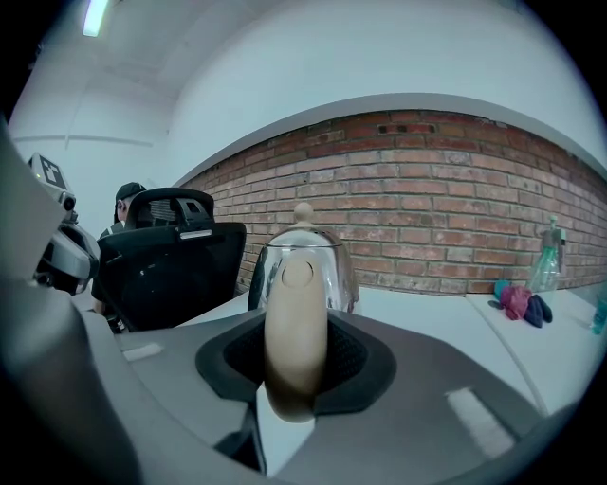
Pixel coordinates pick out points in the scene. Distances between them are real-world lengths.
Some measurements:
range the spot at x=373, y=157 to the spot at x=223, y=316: 752 millimetres
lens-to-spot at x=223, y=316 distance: 356 millimetres
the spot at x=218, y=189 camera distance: 972 millimetres
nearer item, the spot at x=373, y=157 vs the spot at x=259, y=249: The spot at x=373, y=157
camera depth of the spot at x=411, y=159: 417 millimetres
